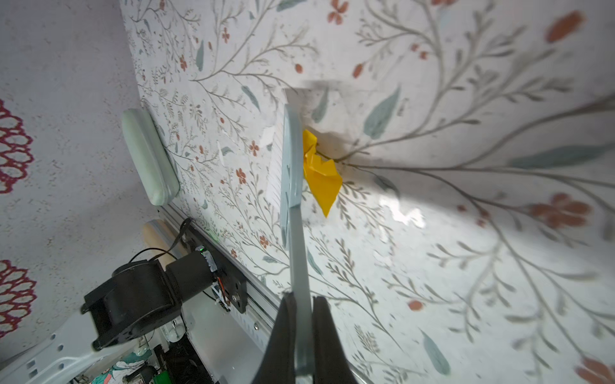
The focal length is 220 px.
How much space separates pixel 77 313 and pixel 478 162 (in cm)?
42.3

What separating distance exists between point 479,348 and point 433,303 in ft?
0.10

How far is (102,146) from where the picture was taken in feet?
1.54

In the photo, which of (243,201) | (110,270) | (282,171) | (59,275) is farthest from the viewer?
(110,270)

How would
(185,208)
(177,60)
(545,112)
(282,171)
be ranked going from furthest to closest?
(185,208)
(177,60)
(282,171)
(545,112)

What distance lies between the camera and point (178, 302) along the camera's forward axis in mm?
312

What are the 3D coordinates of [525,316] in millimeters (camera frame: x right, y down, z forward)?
(110, 61, 108)

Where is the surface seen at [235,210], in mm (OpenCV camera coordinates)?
(-93, 29, 286)

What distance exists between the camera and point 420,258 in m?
0.14

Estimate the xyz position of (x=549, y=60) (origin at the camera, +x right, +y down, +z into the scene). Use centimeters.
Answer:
(9.4, -4.6, 8.3)

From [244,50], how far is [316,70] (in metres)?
0.09

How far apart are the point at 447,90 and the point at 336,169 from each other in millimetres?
79

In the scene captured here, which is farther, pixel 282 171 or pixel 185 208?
pixel 185 208

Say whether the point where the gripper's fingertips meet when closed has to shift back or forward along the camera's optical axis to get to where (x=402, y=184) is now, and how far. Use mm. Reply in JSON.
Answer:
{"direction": "forward", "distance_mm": 38}

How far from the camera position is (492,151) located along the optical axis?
0.329 feet

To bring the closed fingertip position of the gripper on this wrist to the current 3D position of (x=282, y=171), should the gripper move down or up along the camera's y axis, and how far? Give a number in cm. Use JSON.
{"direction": "up", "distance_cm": 6.1}

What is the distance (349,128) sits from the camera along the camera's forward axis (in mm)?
146

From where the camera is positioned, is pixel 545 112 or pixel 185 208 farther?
pixel 185 208

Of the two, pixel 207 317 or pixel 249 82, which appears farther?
pixel 207 317

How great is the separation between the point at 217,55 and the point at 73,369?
0.37 metres

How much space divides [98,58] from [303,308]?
61.0 cm

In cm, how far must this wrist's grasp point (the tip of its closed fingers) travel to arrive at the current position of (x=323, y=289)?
12.0

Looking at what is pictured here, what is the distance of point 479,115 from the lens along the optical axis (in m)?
0.10

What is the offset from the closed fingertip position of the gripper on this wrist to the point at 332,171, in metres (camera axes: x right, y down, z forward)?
(0.021, -0.061, 0.064)

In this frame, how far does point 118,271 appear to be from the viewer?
28.9 centimetres

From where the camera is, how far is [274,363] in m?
0.06

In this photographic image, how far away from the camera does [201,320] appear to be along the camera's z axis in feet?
1.88
